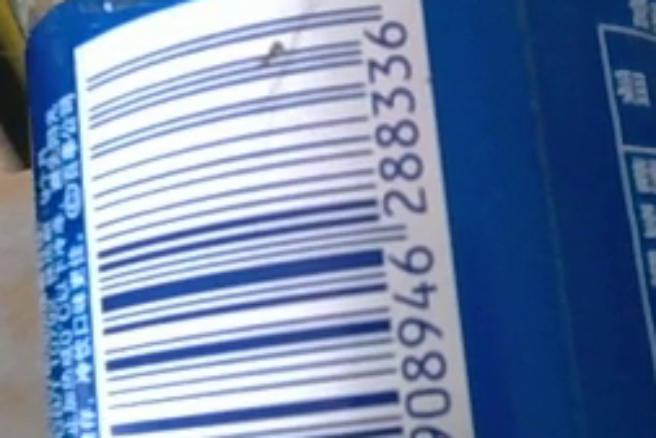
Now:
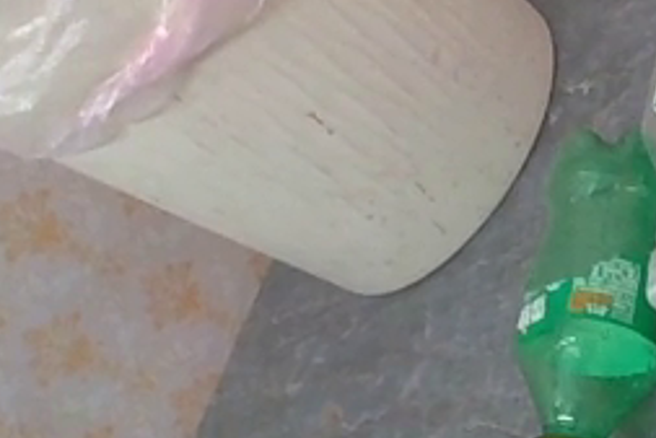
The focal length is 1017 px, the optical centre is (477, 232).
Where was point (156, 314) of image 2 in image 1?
hidden
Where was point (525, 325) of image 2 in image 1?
hidden
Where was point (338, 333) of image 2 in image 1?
hidden
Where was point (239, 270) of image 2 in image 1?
hidden
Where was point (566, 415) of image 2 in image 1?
hidden
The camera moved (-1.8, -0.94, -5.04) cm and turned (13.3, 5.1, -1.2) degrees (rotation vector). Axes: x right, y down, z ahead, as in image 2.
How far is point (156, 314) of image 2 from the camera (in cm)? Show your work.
In image 1: hidden, so can't triangulate
Depth ≈ 80.0 cm
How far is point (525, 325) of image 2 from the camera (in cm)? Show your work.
In image 1: hidden, so can't triangulate
Depth ≈ 42.6 cm
